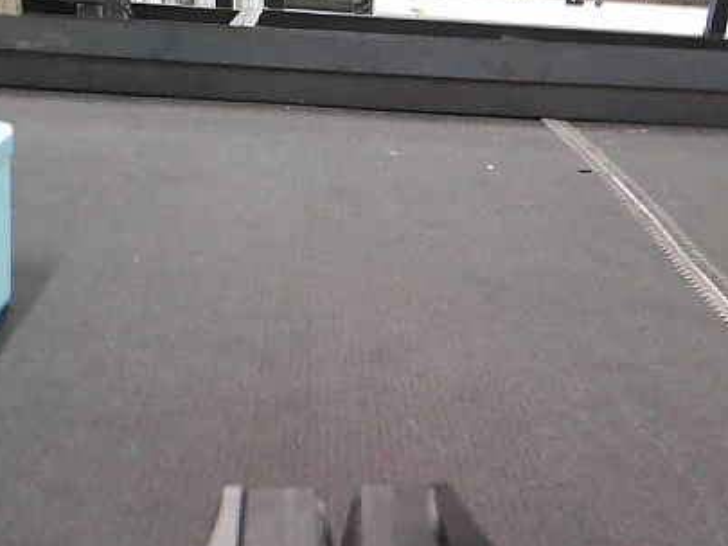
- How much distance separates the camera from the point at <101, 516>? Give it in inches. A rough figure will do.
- Around 13 in
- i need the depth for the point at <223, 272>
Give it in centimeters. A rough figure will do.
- Around 56 cm
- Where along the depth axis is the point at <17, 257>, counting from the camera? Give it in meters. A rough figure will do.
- Around 0.55 m
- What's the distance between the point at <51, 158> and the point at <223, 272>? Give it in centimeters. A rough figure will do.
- Around 28 cm
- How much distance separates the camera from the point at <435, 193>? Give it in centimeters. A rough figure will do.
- Around 74 cm
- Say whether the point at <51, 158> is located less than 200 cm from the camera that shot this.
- Yes
